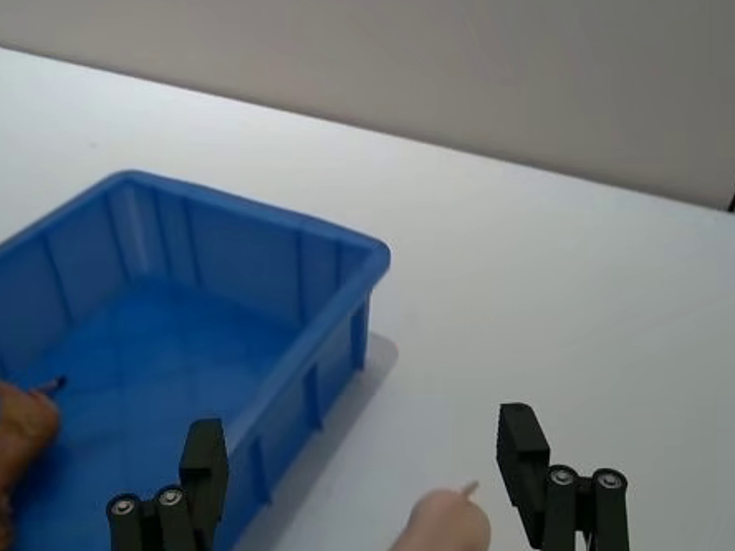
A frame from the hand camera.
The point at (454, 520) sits 23.3 cm from the camera.
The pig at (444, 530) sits 22.9 cm from the camera.
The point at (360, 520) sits 28.5 cm from the camera.
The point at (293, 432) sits 29.3 cm from the camera.
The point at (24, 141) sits 55.9 cm from the camera.
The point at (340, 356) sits 32.3 cm from the camera.
